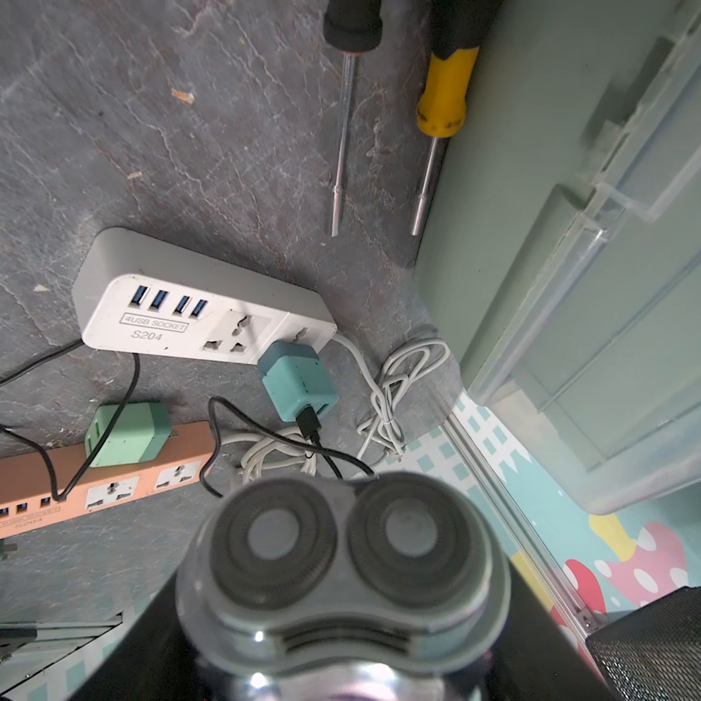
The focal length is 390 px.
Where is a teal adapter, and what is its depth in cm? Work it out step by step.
Location: (297, 381)
Endpoints: (277, 341), (310, 407)
Apparent span = √((310 - 277)² + (407 - 341)²) = 74 px
Actual span ≈ 4.8 cm
Distance = focal length × actual span / apparent span = 390 × 4.8 / 74 = 25.3 cm
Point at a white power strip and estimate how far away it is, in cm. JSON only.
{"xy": [200, 303], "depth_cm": 20.8}
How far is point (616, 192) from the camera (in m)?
0.145
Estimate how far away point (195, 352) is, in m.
0.233
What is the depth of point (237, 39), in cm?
15.7
